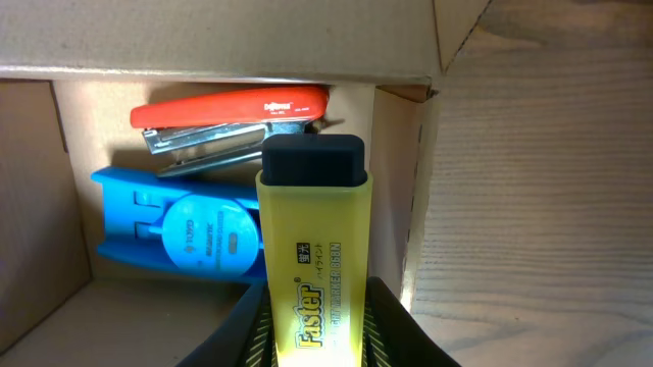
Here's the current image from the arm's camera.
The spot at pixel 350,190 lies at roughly 7 centimeters from the camera.
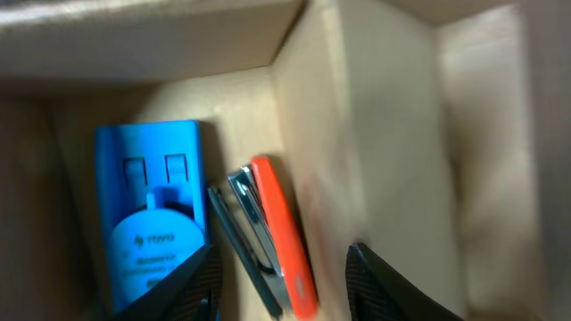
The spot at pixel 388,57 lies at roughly 12 centimeters from the camera.
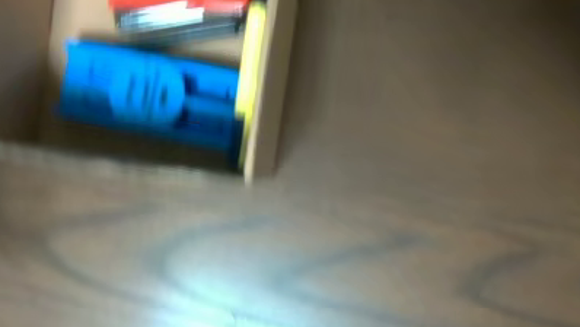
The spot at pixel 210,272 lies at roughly 35 centimeters from the camera.
